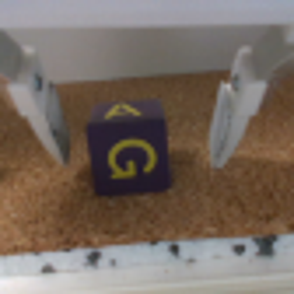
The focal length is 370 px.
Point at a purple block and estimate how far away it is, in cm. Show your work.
Position in the image: (127, 141)
Endpoints: (92, 150), (166, 144)
Size in the image = sqrt((166 - 92)^2 + (150 - 144)^2) = 74 px
True size ≈ 3.2 cm
Depth = focal length * true size / size in the image = 370 * 3.2 / 74 = 16.0 cm
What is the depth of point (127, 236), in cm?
14.1
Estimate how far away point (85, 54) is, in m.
0.424
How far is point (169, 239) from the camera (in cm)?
14.1
